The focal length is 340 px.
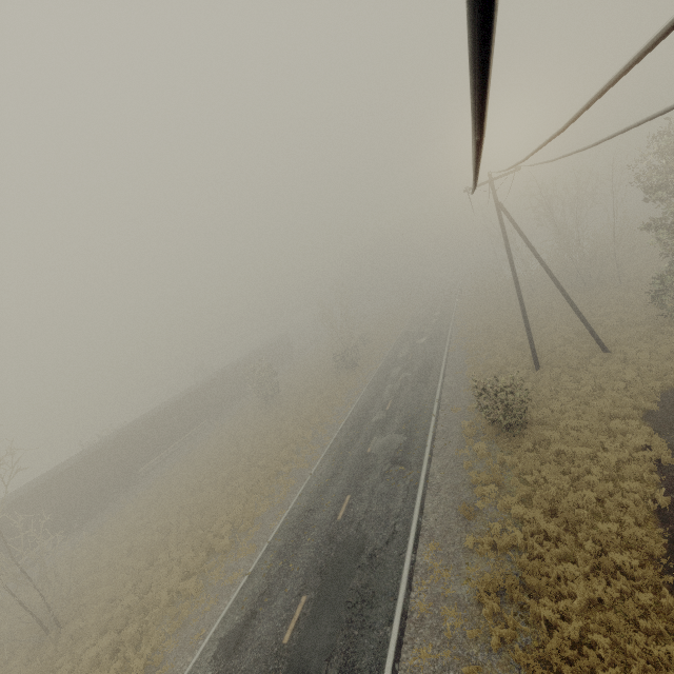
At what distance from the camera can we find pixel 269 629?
37.9 ft

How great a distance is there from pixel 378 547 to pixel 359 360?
1065 inches

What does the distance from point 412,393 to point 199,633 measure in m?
18.0

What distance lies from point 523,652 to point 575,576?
2653 mm

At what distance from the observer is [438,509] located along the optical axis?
546 inches

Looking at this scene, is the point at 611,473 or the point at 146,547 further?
the point at 146,547

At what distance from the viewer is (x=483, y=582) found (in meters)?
9.95

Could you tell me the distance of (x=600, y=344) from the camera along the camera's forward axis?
63.0 ft

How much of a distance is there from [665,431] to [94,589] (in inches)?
1096

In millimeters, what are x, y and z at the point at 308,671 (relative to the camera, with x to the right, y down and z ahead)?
(-837, 9666, 9742)

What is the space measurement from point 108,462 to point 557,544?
3253 cm

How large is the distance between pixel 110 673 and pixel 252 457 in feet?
48.3

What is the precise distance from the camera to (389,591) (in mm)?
11148

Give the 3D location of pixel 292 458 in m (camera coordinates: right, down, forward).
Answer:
(-3.14, 8.54, 23.66)

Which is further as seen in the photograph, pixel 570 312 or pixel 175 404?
pixel 175 404

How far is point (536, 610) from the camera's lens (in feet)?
29.8

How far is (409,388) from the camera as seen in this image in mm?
26516

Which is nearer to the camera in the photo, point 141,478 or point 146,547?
point 146,547

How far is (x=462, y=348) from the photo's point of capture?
30953 mm

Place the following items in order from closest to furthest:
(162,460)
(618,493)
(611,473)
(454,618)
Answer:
(454,618) < (618,493) < (611,473) < (162,460)

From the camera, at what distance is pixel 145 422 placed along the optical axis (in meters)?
32.8

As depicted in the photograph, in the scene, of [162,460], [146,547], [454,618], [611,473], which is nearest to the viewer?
[454,618]
